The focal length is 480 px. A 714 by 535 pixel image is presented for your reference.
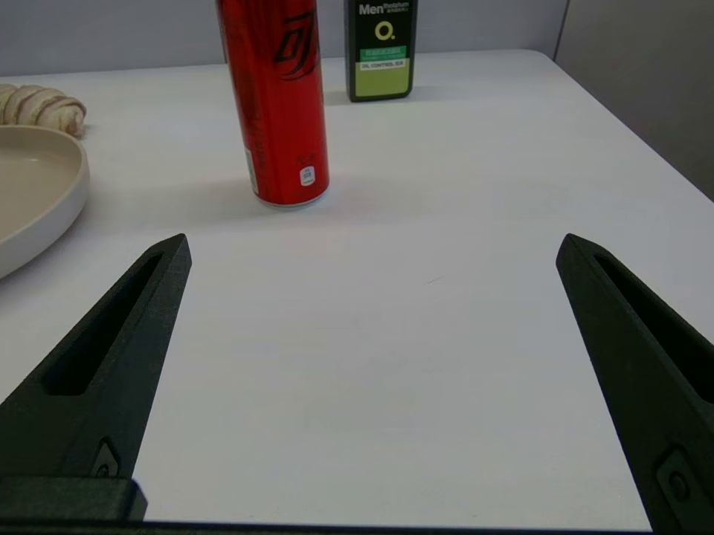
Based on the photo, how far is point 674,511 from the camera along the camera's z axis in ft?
0.282

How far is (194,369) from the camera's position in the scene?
0.246 m

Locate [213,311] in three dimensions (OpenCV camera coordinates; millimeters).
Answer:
(-83, 26, 273)

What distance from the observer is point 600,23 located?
541mm

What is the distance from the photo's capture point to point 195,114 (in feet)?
1.520

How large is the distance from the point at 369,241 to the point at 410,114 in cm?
18.6

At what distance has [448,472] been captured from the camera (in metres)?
0.211

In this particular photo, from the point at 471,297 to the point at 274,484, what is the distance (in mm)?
148

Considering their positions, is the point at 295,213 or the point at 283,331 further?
the point at 295,213

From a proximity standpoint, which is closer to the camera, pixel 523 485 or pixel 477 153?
pixel 523 485

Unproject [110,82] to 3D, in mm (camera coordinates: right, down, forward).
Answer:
(-286, -214, 537)

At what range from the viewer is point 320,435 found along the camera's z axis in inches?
8.73

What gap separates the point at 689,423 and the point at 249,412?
18.8 cm

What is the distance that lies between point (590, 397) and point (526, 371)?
3.0 cm

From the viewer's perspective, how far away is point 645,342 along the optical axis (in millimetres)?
93

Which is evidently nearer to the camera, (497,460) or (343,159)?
(497,460)

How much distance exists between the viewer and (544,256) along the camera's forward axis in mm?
305

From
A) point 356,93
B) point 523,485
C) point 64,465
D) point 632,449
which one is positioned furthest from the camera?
point 356,93

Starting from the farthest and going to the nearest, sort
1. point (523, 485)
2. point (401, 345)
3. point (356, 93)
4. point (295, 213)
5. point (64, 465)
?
point (356, 93)
point (295, 213)
point (401, 345)
point (523, 485)
point (64, 465)

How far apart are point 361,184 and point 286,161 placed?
0.069m

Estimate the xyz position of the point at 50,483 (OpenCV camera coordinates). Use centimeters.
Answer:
(-4.1, 2.9, 6.1)

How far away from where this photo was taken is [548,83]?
495 millimetres
